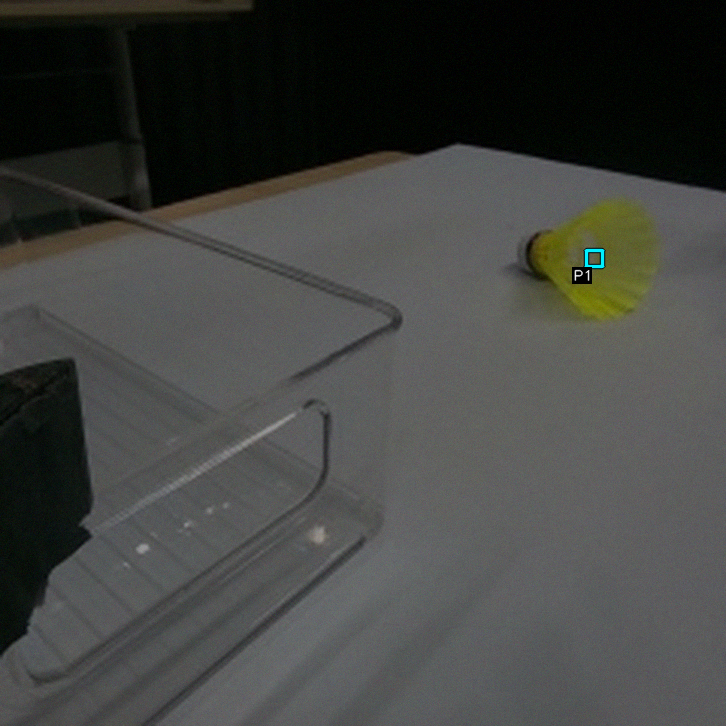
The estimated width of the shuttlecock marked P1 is 0.063 m.
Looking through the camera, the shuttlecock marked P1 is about 0.379 m away.
